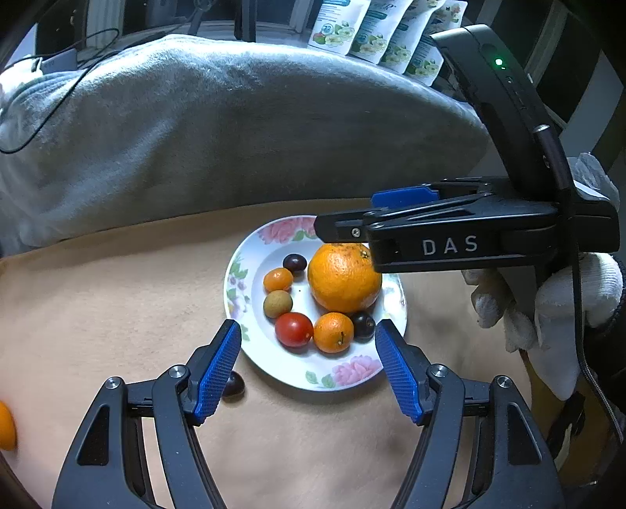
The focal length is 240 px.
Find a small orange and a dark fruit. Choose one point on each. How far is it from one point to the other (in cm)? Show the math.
Small orange: at (333, 331), depth ~ 19.5 cm
Dark fruit: at (364, 322), depth ~ 21.1 cm
Difference in the image plane ~ 3.0 cm
Depth difference = 21.1 - 19.5 = 1.6 cm
Distance = sqrt(difference in the image plane**2 + depth difference**2) = sqrt(3.0**2 + 1.6**2) = 3.4 cm
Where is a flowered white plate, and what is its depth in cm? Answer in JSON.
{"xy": [307, 368], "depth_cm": 18.6}
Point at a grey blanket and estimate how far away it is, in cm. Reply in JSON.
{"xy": [179, 124], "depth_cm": 15.0}
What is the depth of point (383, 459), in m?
0.161
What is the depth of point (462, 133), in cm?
25.4
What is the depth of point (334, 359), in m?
0.202
